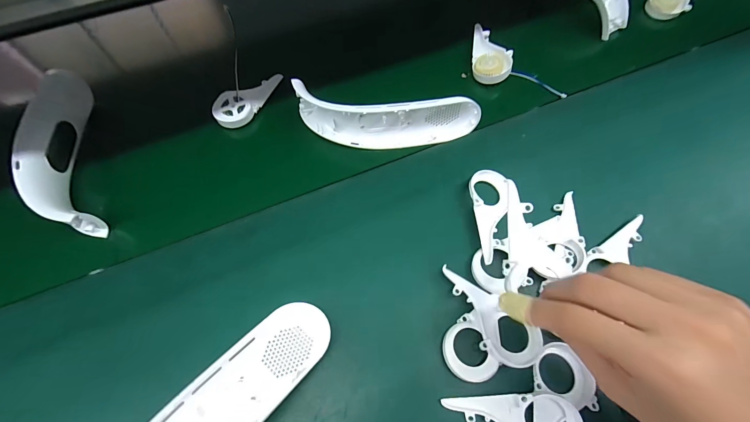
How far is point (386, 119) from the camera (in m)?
0.320
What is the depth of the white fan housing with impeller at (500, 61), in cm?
39.2
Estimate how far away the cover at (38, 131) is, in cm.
32.3
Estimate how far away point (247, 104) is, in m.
0.371
